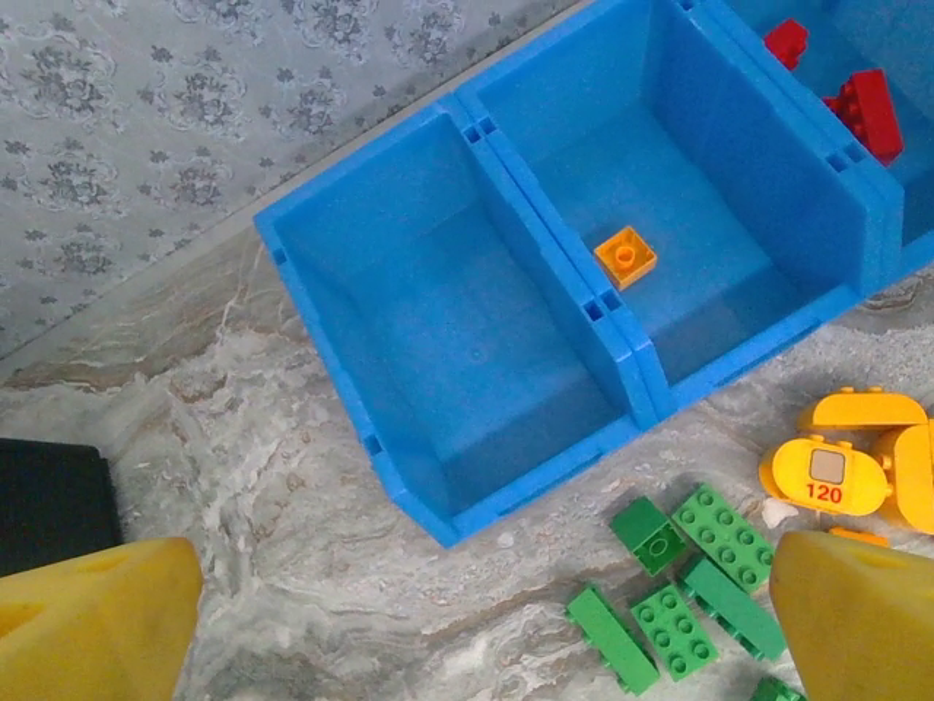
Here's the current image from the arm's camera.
forward end effector travel left to the green brick at [663, 614] - 180 mm.
measured depth of the green lego at [644, 529] - 358 mm.
the green lego at [644, 529] left/right from fingers - 103 mm right.
wrist-cam TCP alignment to the green brick at [663, 614] - 114 mm right, 226 mm down.
